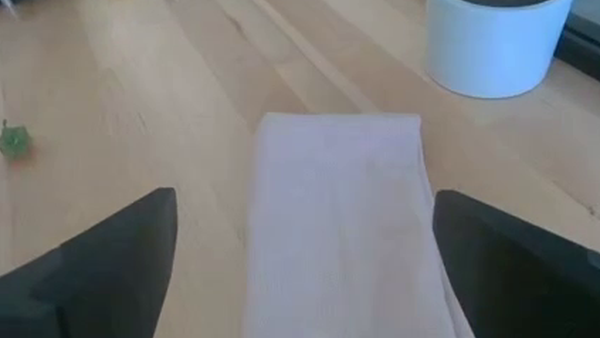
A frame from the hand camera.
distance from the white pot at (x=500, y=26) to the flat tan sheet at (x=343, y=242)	172 mm
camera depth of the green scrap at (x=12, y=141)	364 mm
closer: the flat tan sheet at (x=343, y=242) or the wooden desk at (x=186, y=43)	the flat tan sheet
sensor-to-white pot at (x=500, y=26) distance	301 mm
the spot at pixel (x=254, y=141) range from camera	346 mm
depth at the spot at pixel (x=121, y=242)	77 mm
